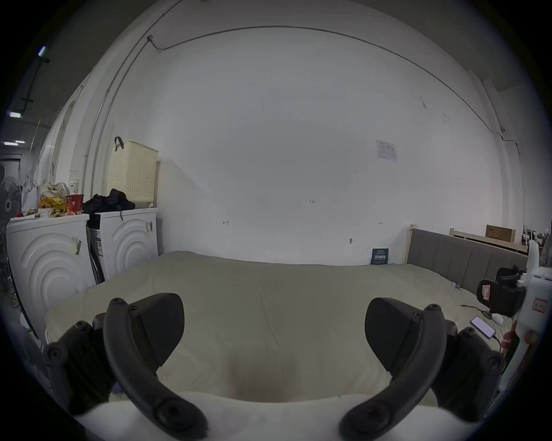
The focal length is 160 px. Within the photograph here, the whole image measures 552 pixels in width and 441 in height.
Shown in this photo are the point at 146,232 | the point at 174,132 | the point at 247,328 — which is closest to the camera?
the point at 247,328

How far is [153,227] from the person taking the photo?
106.1cm

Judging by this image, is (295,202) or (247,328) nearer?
(247,328)

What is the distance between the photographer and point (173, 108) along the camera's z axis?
113.5 cm

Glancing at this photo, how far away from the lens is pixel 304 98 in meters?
1.10

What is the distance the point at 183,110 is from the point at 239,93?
1.813ft

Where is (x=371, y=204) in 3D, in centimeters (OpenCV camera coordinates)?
(76.8, -13.5, 116.8)

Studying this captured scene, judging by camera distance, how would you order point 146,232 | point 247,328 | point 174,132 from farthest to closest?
1. point 174,132
2. point 146,232
3. point 247,328

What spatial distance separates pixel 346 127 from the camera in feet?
3.65

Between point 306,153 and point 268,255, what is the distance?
832 mm

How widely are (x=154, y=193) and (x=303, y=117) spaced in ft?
4.79

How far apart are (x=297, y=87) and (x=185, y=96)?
1085mm

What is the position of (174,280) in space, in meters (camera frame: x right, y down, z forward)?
(-0.521, 0.306, 0.698)

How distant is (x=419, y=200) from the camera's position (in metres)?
1.14

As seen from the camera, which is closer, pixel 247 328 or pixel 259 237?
pixel 247 328

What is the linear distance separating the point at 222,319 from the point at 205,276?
39.5 cm

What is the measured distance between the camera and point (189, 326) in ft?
1.36

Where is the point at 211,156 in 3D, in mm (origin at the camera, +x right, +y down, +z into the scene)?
(-520, -520, 1170)

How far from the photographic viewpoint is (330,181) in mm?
1161

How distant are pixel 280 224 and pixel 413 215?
4.064 ft

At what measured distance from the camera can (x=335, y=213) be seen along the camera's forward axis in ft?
3.88

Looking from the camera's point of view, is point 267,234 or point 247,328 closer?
point 247,328

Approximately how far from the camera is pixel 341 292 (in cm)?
73.0
